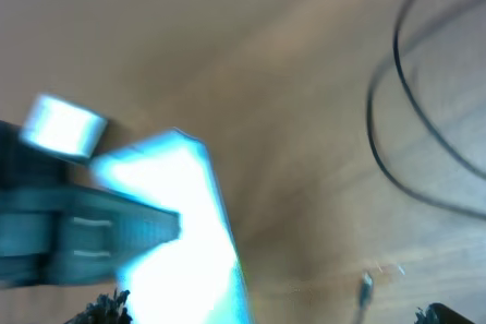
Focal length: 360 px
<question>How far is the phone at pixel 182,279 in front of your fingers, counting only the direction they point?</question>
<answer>~117 millimetres.</answer>
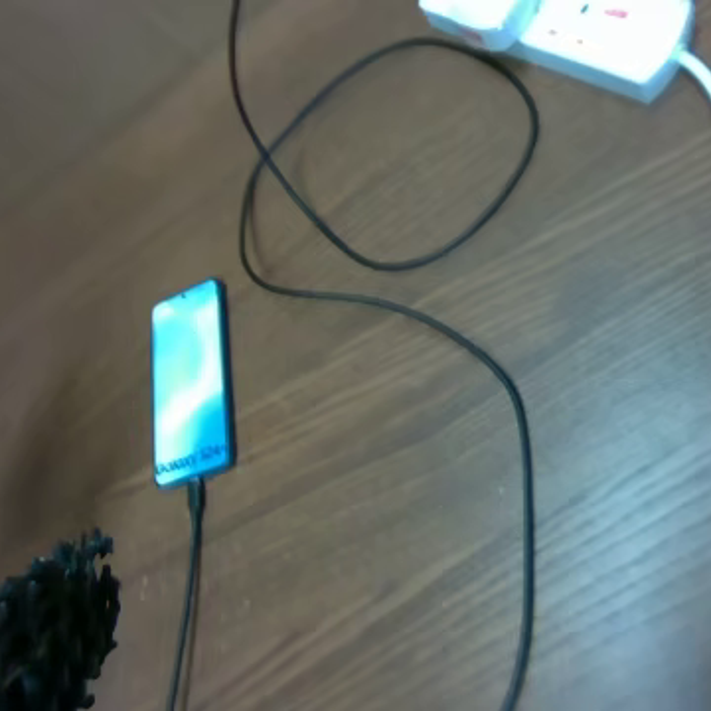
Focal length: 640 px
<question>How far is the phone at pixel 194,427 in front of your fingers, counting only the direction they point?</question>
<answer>~345 millimetres.</answer>
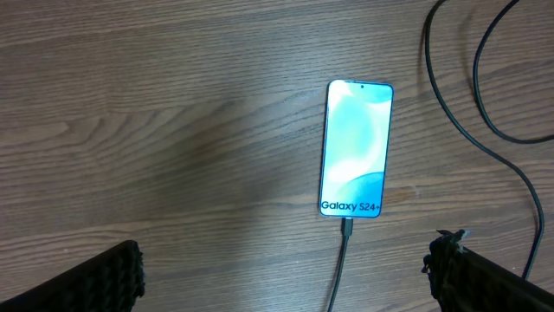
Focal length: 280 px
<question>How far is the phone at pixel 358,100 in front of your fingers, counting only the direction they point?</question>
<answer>~244 millimetres.</answer>
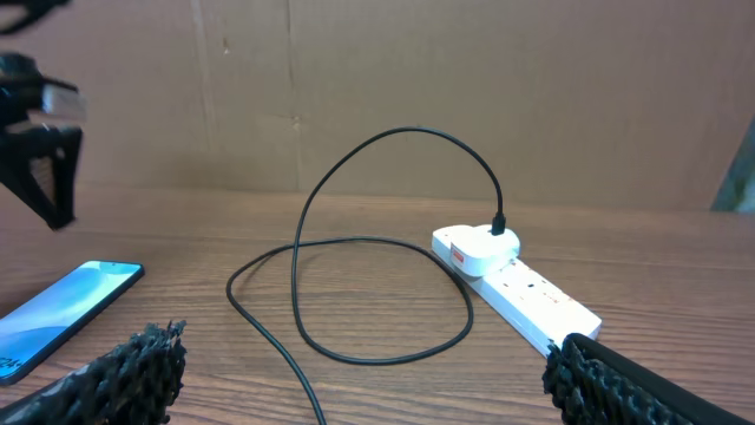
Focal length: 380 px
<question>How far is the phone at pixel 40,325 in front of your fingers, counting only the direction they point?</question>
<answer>~197 millimetres.</answer>
